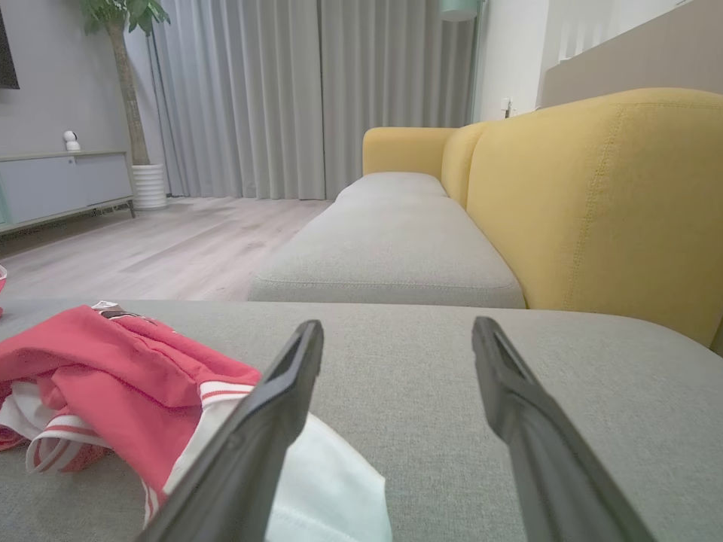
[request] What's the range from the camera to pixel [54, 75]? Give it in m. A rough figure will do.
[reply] 2.8 metres
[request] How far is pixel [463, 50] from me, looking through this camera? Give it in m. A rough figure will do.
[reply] 3.5 metres
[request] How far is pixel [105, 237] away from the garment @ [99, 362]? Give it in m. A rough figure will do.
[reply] 2.7 metres
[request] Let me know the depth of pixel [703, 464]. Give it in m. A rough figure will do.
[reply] 0.2 metres
